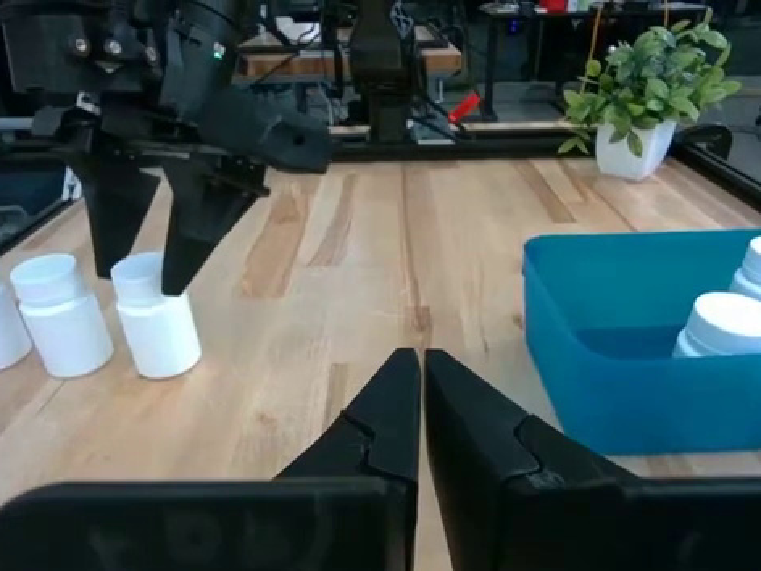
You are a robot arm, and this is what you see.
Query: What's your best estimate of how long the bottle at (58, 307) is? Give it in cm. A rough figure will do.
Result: 8
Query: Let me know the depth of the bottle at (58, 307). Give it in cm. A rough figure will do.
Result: 31
